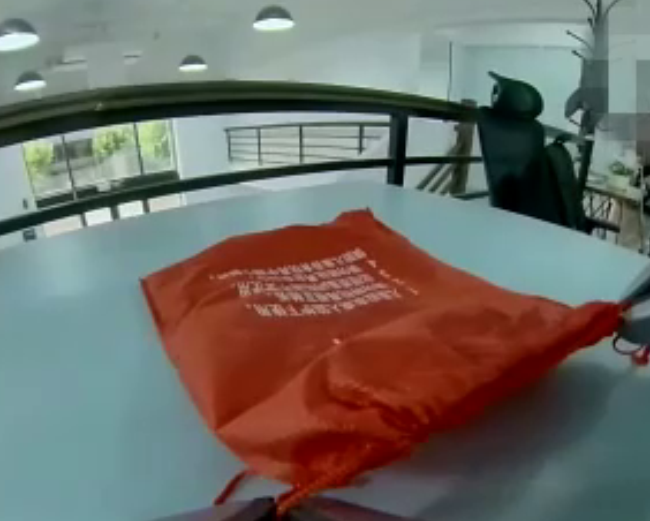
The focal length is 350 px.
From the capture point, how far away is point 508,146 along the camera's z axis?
1.343m

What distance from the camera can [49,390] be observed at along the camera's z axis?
6.67 inches

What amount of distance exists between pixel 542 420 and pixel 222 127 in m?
7.027

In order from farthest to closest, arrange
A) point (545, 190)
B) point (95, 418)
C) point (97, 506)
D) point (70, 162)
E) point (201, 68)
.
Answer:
1. point (201, 68)
2. point (70, 162)
3. point (545, 190)
4. point (95, 418)
5. point (97, 506)

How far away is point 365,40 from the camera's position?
4711mm

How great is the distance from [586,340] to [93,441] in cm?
29.8

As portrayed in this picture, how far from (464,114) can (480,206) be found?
0.832 meters

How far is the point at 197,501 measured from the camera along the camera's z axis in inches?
4.62

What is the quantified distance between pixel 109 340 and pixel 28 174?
21.548 ft

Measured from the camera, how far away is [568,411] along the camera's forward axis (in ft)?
0.587

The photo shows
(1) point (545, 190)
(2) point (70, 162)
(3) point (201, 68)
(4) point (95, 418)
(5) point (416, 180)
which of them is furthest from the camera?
(3) point (201, 68)

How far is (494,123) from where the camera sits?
1.322 m

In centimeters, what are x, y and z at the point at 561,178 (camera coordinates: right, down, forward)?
(86.1, -32.0, 119.6)

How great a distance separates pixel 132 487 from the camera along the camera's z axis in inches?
4.66

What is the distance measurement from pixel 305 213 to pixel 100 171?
614.7 cm

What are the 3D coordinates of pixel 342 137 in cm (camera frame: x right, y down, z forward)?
(28.8, -191.2, 543.2)

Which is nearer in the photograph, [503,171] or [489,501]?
[489,501]

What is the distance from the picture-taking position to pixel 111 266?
1.230 feet

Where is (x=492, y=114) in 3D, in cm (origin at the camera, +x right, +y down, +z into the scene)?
(65.5, -58.2, 132.1)

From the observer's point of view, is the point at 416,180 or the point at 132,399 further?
the point at 416,180

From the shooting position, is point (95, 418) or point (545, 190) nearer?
point (95, 418)

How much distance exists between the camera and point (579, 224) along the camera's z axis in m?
1.227

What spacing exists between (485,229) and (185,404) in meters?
0.535
